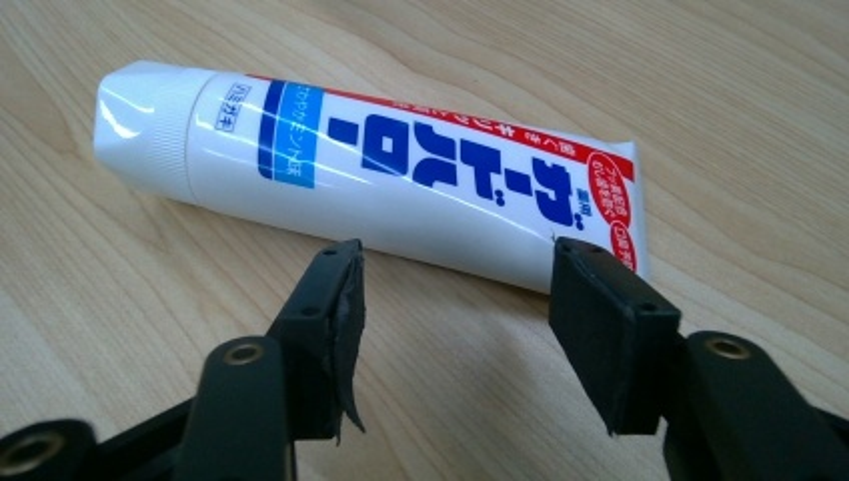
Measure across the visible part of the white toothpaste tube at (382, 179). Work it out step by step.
Real size ~ 15.4 cm
Edges: (96, 128), (643, 227)
Apparent size = sqrt((643 - 96)**2 + (227 - 128)**2) = 556 px
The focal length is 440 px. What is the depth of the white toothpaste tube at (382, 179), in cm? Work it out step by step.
Distance from the camera = focal length * real size / apparent size = 440 * 15.4 / 556 = 12.2 cm
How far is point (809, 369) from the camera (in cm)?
12.4
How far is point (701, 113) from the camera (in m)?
0.162
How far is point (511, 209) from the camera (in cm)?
11.6
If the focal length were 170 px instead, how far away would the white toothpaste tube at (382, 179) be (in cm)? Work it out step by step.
Distance from the camera = focal length * real size / apparent size = 170 * 15.4 / 556 = 4.7 cm
